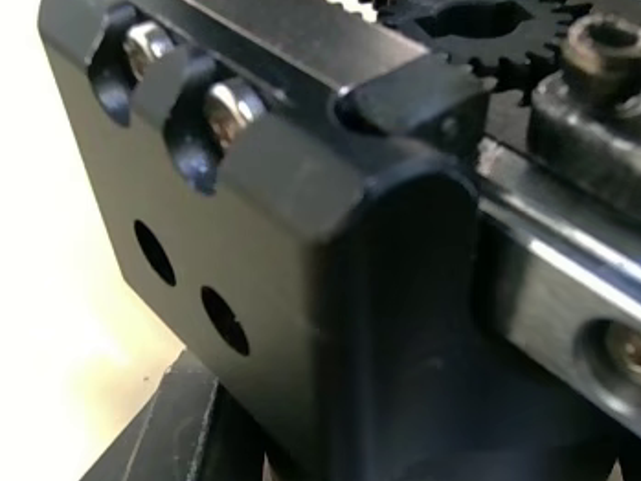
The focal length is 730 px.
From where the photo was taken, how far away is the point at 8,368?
112mm

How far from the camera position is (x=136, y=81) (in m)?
0.06

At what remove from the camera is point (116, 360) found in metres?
0.11

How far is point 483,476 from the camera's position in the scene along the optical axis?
0.07 metres

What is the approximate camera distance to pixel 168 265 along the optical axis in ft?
0.21

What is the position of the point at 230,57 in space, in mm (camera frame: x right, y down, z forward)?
(-6, -13, 53)

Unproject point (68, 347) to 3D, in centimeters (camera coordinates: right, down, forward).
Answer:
(-3.9, 1.7, 11.4)

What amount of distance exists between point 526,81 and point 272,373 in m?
0.03

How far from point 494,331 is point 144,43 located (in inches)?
1.36

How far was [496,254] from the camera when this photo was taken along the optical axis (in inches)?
1.97

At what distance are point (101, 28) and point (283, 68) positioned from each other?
17 millimetres

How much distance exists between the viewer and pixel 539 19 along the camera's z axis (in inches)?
2.39

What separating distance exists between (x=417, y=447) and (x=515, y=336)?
0.49 inches

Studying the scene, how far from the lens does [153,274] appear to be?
0.210 feet

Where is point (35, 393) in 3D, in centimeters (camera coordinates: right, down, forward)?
(-4.2, 2.3, 10.8)

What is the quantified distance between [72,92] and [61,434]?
0.06m

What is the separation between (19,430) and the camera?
103 millimetres
